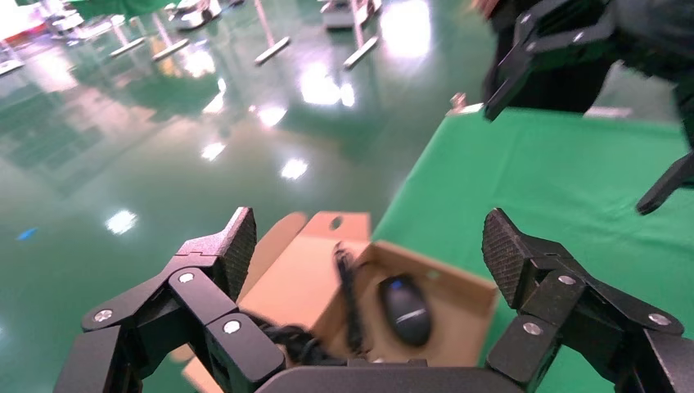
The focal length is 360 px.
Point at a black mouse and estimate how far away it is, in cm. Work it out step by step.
Location: (406, 309)
Opposite edges: (391, 277), (421, 345)
Apparent size = √((421 - 391)² + (345 - 277)²) = 74 px
True size ≈ 9.6 cm
Depth = focal length × true size / apparent size = 360 × 9.6 / 74 = 46.7 cm
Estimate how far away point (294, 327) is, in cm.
42.6
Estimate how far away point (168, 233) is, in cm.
170.2
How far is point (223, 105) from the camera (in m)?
2.559
